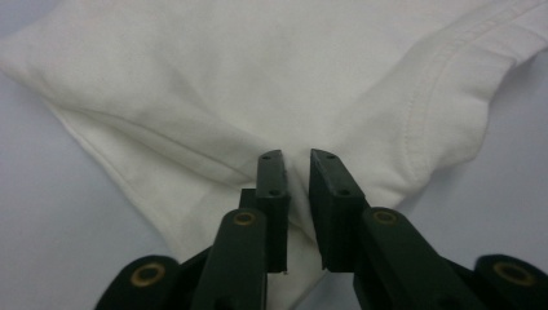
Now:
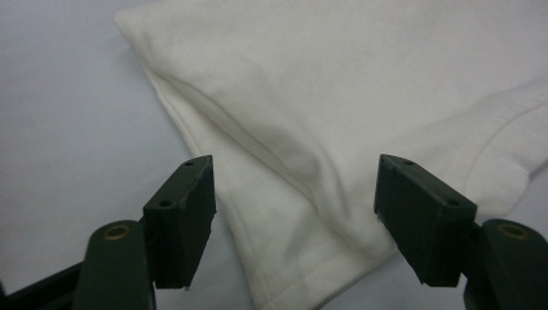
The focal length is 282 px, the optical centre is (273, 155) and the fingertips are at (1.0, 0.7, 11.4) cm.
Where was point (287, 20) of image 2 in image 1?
[196, 6]
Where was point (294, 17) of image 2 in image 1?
[203, 1]
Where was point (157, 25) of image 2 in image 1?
[44, 56]
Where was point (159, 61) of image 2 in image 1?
[63, 96]
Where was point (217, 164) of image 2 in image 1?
[149, 192]
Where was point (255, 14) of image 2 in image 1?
[157, 8]
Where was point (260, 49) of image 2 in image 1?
[171, 48]
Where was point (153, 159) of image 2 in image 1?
[76, 202]
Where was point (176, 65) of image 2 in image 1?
[82, 95]
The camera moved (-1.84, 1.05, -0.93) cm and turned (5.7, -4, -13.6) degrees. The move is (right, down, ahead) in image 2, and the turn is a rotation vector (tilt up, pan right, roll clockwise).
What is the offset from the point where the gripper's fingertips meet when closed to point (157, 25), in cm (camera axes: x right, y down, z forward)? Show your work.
In image 1: (44, 56)
Lens distortion: small
With the camera's turn undone = (44, 56) rotated by (-5.7, 4, 13.6) degrees = (106, 46)
Parallax in x = 106 - 157 = -51 px
Pixels from centre = 106 - 273 = -167 px
Depth = (focal length × move right - pixels from centre × move ahead) / parallax = (282 × (-1.84) - (-167) × (-0.93)) / (-51) = (-518.88 - 155.31) / (-51) = -674.19 / (-51) = 13.2 cm
Right of the camera = (x - centre x) × depth / focal length = (157 - 273) × 13.2 / 282 = -5.4 cm
Down from the camera = (y - centre y) × depth / focal length = (25 - 155) × 13.2 / 282 = -6.1 cm
From the fingertips = (right, down, depth) - fingertips = (-5.4, -6.1, 13.2) - (1.0, 0.7, 11.4) = (-6.4, -6.8, 1.8) cm
Between the fingers? no
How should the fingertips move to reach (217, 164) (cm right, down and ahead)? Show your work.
In image 1: (149, 192)
Lens distortion: small
With the camera's turn undone = (149, 192) rotated by (-5.7, 4, 13.6) degrees = (162, 192)
Parallax in x = 162 - 217 = -55 px
Pixels from centre = 162 - 273 = -111 px
Depth = (focal length × move right - pixels from centre × move ahead) / parallax = (282 × (-1.84) - (-111) × (-0.93)) / (-55) = (-518.88 - 103.23) / (-55) = -622.11 / (-55) = 11.3 cm
Right of the camera = (x - centre x) × depth / focal length = (217 - 273) × 11.3 / 282 = -2.2 cm
Down from the camera = (y - centre y) × depth / focal length = (164 - 155) × 11.3 / 282 = 0.4 cm
From the fingertips = (right, down, depth) - fingertips = (-2.2, 0.4, 11.3) - (1.0, 0.7, 11.4) = (-3.2, -0.3, -0.1) cm
Between the fingers? maybe
